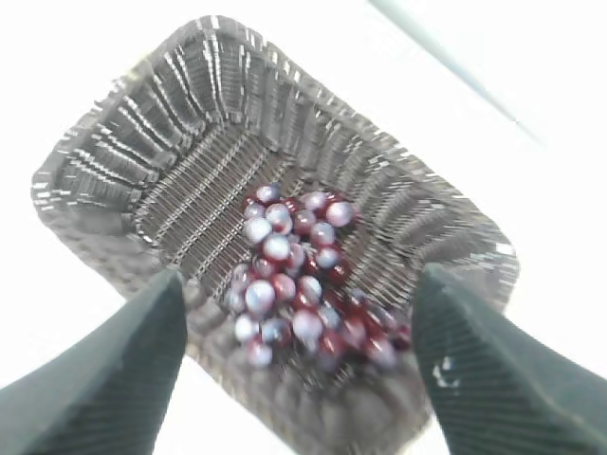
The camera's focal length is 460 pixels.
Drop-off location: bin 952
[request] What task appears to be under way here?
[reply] The gripper seems to be either placing fruit in a container or picking it up from there.
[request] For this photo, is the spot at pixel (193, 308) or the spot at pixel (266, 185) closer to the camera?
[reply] the spot at pixel (193, 308)
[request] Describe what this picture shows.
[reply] A bunch of dark red-purple grapes lies in a grey woven basket on a white surface, with two dark, blurry gripper fingers at the bottom edge.
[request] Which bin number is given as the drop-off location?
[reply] Bin 952
